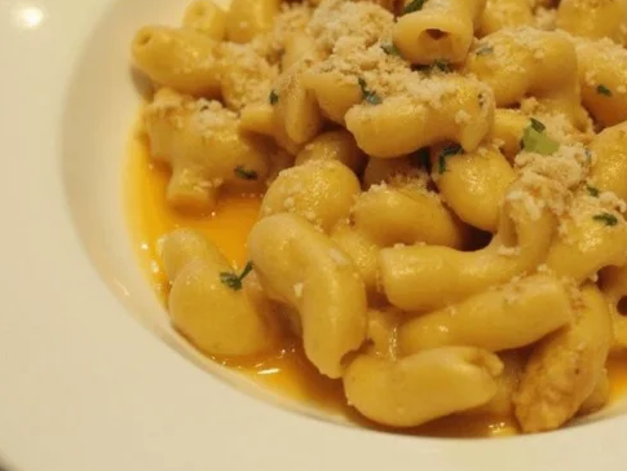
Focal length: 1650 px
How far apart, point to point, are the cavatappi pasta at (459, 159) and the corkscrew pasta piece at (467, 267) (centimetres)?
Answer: 2.8 cm
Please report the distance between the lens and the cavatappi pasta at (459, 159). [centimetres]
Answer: 39.1 cm
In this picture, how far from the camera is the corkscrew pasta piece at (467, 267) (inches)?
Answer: 14.8 in
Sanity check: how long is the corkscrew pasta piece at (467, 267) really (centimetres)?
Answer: 4.2 cm
